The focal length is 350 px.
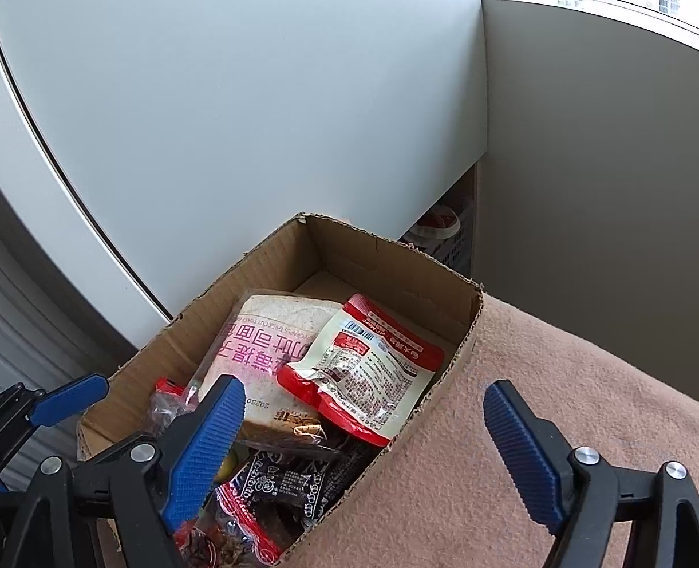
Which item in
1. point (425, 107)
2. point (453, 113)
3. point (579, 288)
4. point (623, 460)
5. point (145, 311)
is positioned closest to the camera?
point (623, 460)

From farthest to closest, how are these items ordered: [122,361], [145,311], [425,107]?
[425,107]
[122,361]
[145,311]

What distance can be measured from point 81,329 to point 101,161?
0.24 m

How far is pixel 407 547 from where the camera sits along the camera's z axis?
0.534 ft

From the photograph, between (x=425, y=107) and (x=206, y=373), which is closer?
(x=206, y=373)

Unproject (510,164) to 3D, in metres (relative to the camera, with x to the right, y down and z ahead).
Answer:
(0.320, -0.239, 0.623)

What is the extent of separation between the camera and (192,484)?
0.07m

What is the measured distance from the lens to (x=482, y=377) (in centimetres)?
22.6

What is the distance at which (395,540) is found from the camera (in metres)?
0.17

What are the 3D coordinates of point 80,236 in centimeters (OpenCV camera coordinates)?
(-18.9, -3.4, 19.3)

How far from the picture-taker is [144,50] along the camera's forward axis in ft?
0.57

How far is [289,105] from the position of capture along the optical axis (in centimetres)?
29.2

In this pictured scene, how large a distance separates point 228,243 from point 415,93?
308 millimetres

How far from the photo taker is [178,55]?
0.20 meters

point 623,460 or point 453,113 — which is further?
point 453,113

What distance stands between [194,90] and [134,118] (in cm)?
5.2

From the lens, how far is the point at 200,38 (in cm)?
20.1

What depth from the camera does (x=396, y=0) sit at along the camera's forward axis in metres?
0.31

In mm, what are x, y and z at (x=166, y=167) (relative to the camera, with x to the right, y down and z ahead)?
(-140, -89, 233)

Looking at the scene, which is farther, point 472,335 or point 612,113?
point 612,113

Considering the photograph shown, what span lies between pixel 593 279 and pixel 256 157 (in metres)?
0.71

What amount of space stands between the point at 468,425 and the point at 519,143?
22.55 inches

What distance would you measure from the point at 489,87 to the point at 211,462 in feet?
2.24
